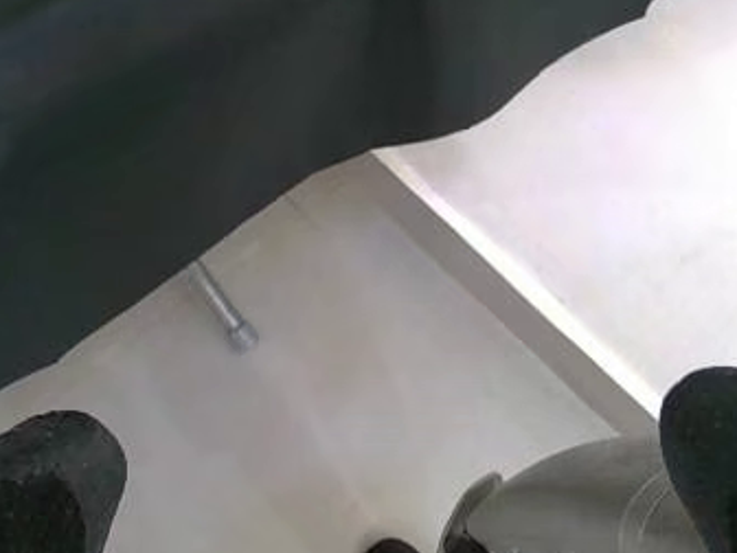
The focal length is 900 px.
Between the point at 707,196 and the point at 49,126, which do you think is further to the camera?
the point at 707,196

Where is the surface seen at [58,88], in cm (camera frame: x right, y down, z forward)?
(-6.6, -4.0, 19.0)

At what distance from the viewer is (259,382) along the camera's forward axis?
0.884 metres

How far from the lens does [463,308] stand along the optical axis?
96.2 centimetres

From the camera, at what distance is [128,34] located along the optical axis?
0.196 metres

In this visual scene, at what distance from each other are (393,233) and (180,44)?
775 mm

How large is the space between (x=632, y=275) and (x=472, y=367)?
0.655ft

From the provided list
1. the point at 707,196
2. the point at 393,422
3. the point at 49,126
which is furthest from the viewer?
the point at 393,422

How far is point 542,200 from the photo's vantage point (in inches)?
33.39

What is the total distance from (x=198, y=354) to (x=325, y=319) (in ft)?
0.441

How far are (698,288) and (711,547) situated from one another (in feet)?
2.379

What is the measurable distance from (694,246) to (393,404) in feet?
1.079

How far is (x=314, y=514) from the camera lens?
0.854m

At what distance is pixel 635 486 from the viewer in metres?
0.363

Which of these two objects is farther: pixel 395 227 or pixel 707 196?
pixel 395 227

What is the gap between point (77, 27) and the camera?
7.47 inches

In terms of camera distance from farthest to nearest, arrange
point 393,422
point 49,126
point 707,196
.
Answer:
1. point 393,422
2. point 707,196
3. point 49,126

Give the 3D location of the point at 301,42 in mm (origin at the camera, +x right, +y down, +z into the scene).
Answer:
(-18, -59, 231)

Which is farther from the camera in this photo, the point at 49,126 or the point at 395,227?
the point at 395,227

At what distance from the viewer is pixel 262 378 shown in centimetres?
88.6

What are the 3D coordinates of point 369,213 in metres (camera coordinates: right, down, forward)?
(-0.001, -0.067, 0.977)

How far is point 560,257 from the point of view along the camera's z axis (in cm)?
88.7

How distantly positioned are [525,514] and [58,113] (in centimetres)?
32.4
